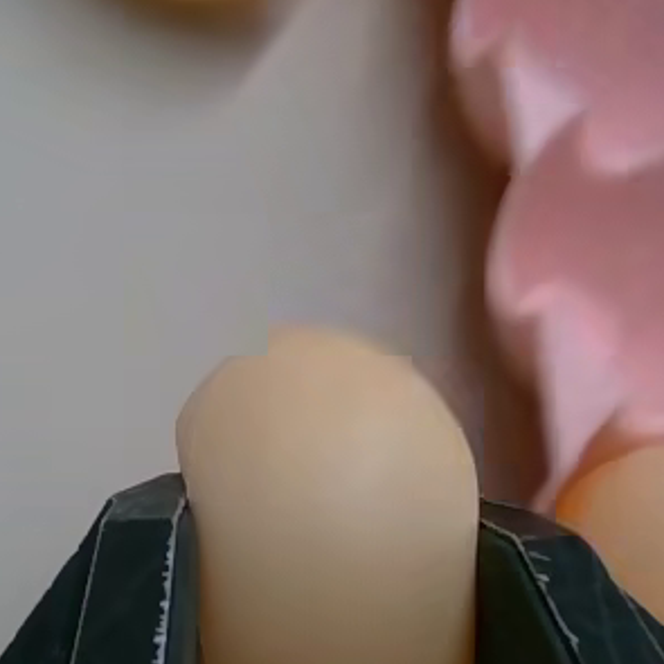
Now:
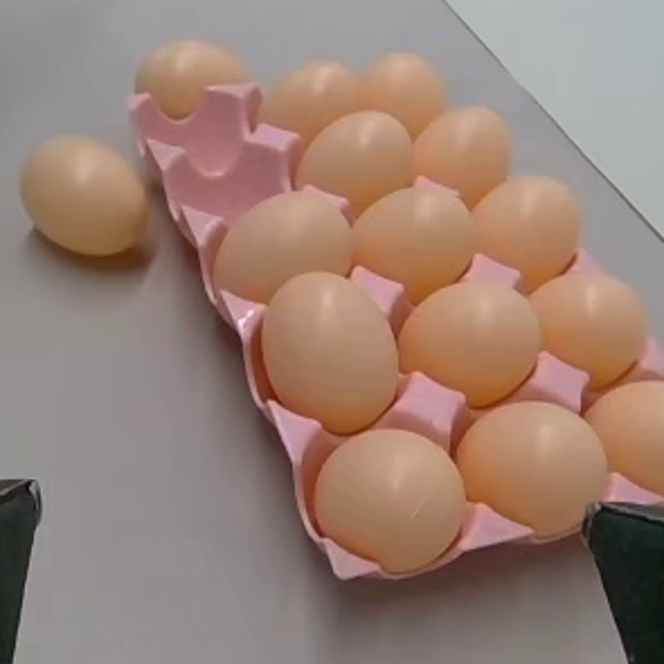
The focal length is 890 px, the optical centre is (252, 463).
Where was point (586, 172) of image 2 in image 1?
out of view
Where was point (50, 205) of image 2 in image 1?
out of view
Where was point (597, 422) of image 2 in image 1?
out of view
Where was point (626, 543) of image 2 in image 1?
on the gripper
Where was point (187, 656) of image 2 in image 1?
out of view
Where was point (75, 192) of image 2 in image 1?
out of view
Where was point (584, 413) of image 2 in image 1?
out of view
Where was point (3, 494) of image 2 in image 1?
on the gripper
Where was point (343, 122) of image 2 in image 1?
out of view
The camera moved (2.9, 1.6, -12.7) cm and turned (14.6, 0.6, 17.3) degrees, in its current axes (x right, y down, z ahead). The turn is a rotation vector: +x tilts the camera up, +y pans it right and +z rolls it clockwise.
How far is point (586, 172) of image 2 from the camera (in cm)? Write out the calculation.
Same point in image 1: out of view, so can't triangulate
Depth by eye ≈ 39.7 cm
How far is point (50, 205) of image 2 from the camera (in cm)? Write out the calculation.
Same point in image 1: out of view, so can't triangulate
Depth by eye ≈ 32.2 cm
